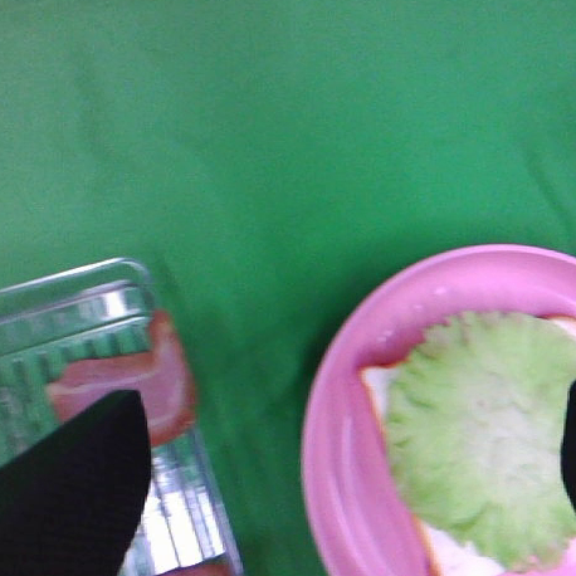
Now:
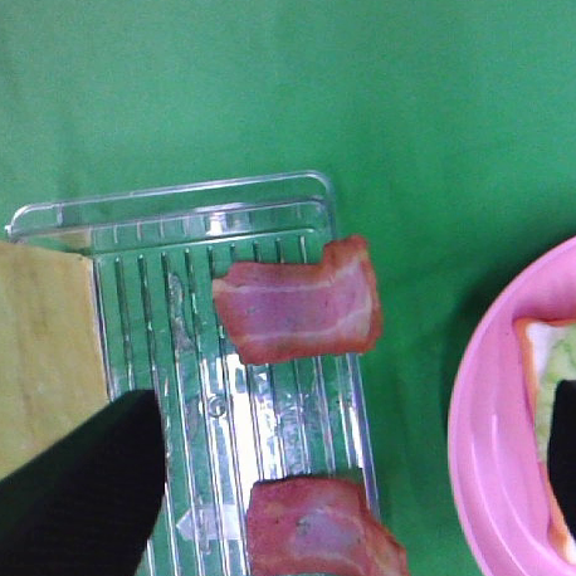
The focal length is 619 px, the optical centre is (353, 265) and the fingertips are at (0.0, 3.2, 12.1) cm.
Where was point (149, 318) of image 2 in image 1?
out of view
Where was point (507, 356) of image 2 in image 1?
[356, 405]
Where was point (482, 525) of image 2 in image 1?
out of view
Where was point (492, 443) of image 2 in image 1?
[355, 495]
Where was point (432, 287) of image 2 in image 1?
[274, 352]
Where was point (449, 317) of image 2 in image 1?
[294, 378]
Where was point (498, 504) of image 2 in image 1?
[372, 557]
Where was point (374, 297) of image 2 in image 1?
[187, 370]
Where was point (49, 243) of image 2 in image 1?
out of view
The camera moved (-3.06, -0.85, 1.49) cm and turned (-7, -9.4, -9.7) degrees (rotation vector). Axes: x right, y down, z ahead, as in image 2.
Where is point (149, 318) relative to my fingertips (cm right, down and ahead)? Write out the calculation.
Match in image 1: out of view, so can't triangulate
Estimated depth ≈ 29.7 cm
Right of the camera = (x - centre x) × depth / focal length = (149 - 353) × 29.7 / 619 = -9.8 cm
Down from the camera = (y - centre y) × depth / focal length = (318 - 265) × 29.7 / 619 = 2.5 cm
Offset = (right, down, depth) - fingertips = (-9.8, 2.5, 29.7) - (0.0, 3.2, 12.1) = (-9.8, -0.7, 17.6) cm
Would closing now pinch that exact spot? no
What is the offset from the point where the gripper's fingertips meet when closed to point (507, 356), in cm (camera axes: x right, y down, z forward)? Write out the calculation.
Match in image 1: (356, 405)
Lens distortion: small
Without the rotation = (356, 405) rotated by (7, 9.4, 9.7) degrees = (440, 336)
Shift in x = 440 - 507 = -67 px
Pixels from centre = 440 - 353 = 87 px
Depth = (focal length × move right - pixels from centre × move ahead) / shift = (619 × (-3.06) - 87 × 1.49) / (-67) = (-1894.14 - 129.63) / (-67) = -2023.77 / (-67) = 30.2 cm
Right of the camera = (x - centre x) × depth / focal length = (507 - 353) × 30.2 / 619 = 7.5 cm
Down from the camera = (y - centre y) × depth / focal length = (356 - 265) × 30.2 / 619 = 4.4 cm
Offset = (right, down, depth) - fingertips = (7.5, 4.4, 30.2) - (0.0, 3.2, 12.1) = (7.5, 1.2, 18.1) cm
Would closing now pinch that exact spot? no
